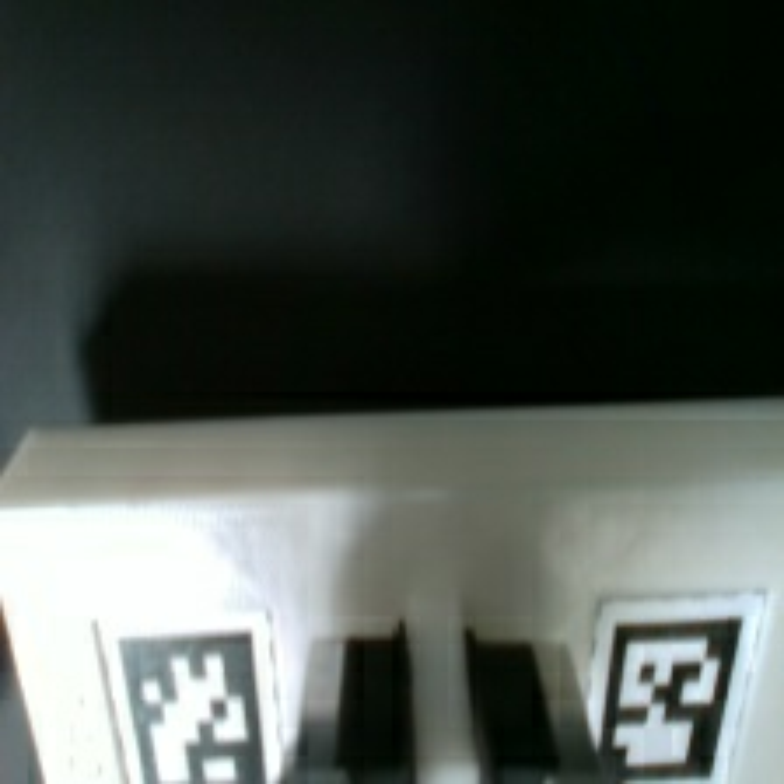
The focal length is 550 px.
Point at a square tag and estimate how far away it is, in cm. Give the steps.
Position in the image: (670, 680)
Edges: (594, 676), (747, 692)
Apparent size = √((747 - 594)² + (692 - 676)²) = 154 px
Physical size ≈ 2.4 cm
Distance = focal length × physical size / apparent size = 550 × 2.4 / 154 = 8.6 cm
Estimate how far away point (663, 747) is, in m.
0.086
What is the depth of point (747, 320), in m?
0.103
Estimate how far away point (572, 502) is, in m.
0.075
